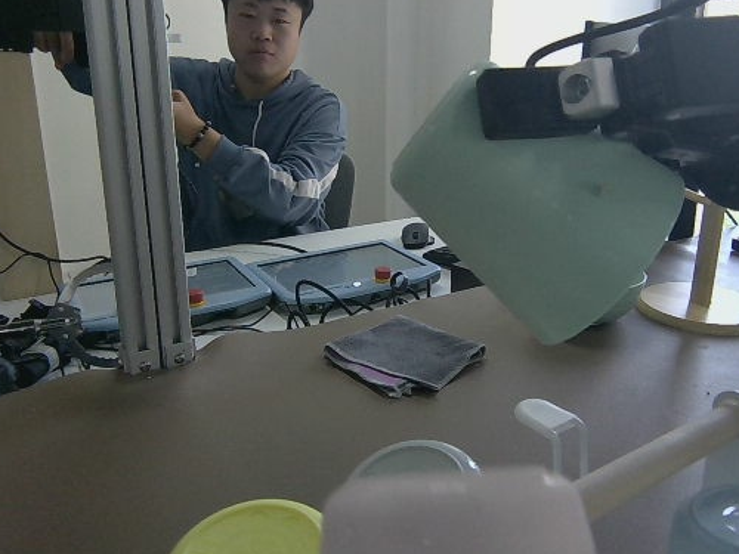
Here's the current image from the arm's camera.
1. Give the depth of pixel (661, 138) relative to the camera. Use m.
0.229 m
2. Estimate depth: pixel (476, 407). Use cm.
61.7 cm
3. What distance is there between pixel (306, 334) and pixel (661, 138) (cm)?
58.1 cm
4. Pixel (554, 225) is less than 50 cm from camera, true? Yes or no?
yes
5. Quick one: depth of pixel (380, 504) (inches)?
4.1 in
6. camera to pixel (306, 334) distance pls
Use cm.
77.3 cm
